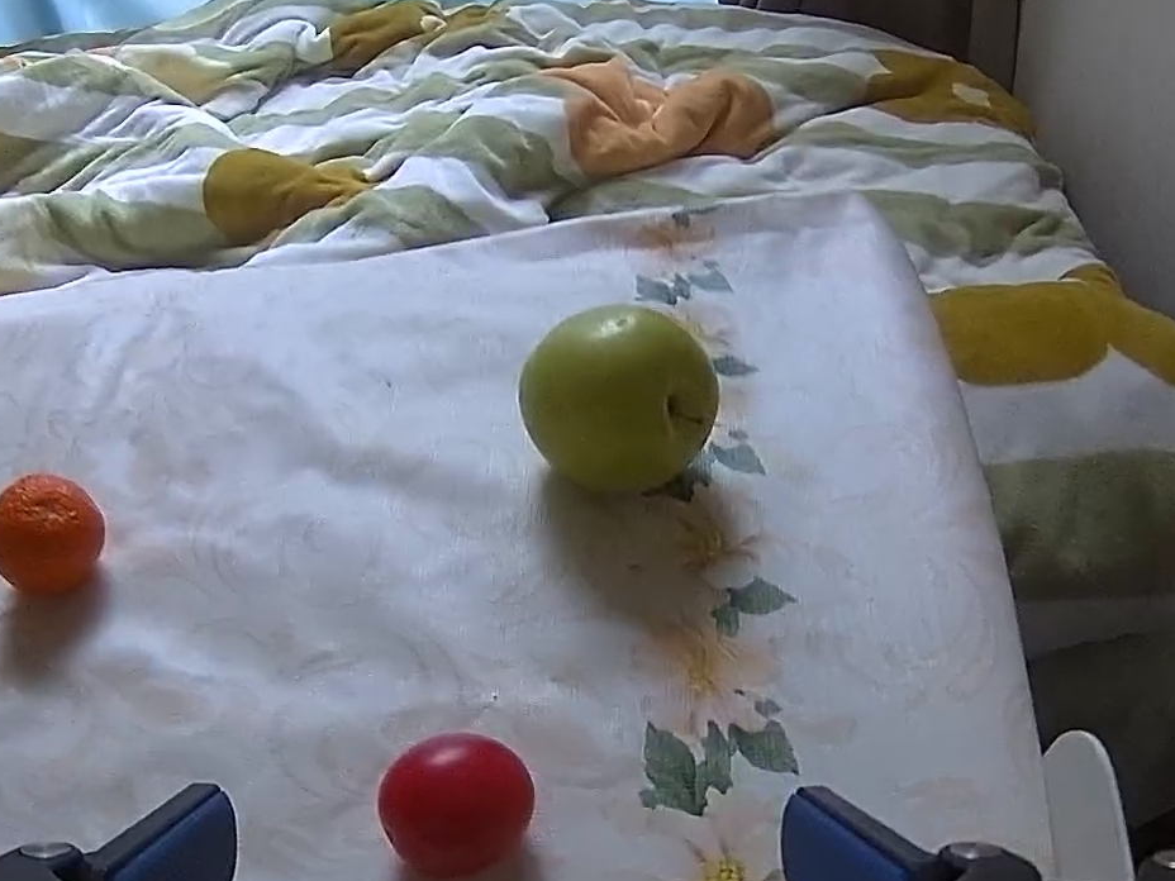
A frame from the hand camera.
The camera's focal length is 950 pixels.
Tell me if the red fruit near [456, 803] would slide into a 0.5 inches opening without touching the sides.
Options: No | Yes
No

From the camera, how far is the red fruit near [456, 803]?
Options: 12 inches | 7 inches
7 inches

